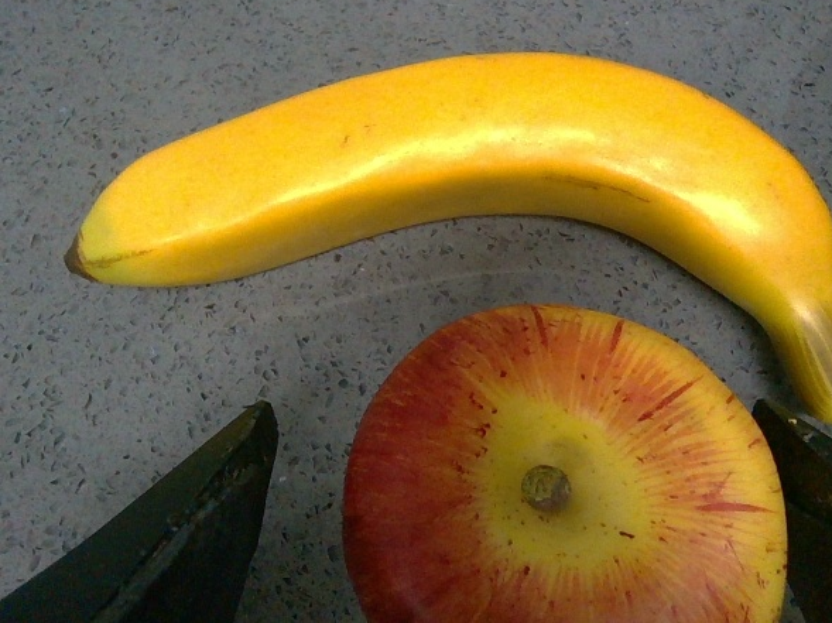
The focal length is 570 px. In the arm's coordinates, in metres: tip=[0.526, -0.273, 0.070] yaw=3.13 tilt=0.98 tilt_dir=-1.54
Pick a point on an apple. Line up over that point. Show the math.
Apple: pixel (554, 466)
Going straight down, the gripper lands at: (500, 411)
Gap right in the image ≈ 0.006 m
Gap up in the image ≈ -0.013 m
Image right, in the arm's axes = (cos(yaw), sin(yaw)) = (cos(3.13), sin(3.13)) = (-1.000, 0.012)
Image up, in the arm's axes = (-sin(yaw), cos(yaw)) = (-0.012, -1.000)
Move = gap right × image right + gap up × image up = 0.006 × (-1.000, 0.012) + (-0.013) × (-0.012, -1.000) = (-0.006, 0.013) m
Target = tip + move = (0.526, -0.273) + (-0.006, 0.013) = (0.520, -0.260) m
Distance to move = √((-0.006)² + 0.013²) = 0.014 m
Lined up before moving (within 0.02 m)? 0.014 < 0.02, so yes
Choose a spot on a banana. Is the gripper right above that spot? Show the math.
Banana: pixel (613, 146)
Going straight down, the gripper lands at: (500, 411)
Gap right in the image ≈ 0.027 m
Gap up in the image ≈ 0.061 m
Image right, in the arm's axes = (cos(yaw), sin(yaw)) = (cos(3.13), sin(3.13)) = (-1.000, 0.012)
Image up, in the arm's axes = (-sin(yaw), cos(yaw)) = (-0.012, -1.000)
Move = gap right × image right + gap up × image up = 0.027 × (-1.000, 0.012) + 0.061 × (-0.012, -1.000) = (-0.028, -0.061) m
Target = tip + move = (0.526, -0.273) + (-0.028, -0.061) = (0.498, -0.334) m
Distance to move = √((-0.028)² + (-0.061)²) = 0.067 m
Lined up (within 0.02 m)? 0.067 ≥ 0.02, so no
